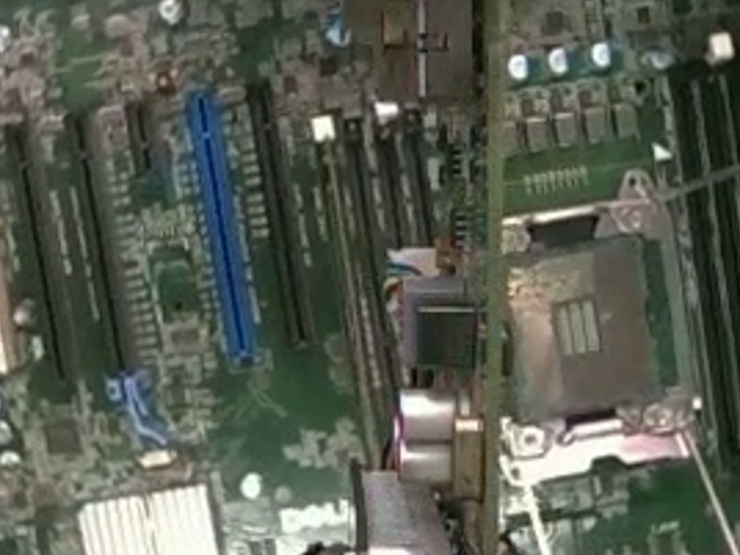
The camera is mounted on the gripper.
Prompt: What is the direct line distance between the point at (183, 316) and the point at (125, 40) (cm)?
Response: Going straight from the point at (183, 316) to the point at (125, 40) covers 9.5 cm.

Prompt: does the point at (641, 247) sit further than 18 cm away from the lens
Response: yes

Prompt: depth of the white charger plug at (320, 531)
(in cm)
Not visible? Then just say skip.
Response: skip

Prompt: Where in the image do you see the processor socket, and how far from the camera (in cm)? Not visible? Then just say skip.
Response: (597, 338), 37.9 cm

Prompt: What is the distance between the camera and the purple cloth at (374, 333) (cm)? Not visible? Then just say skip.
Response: skip

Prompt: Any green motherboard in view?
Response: yes

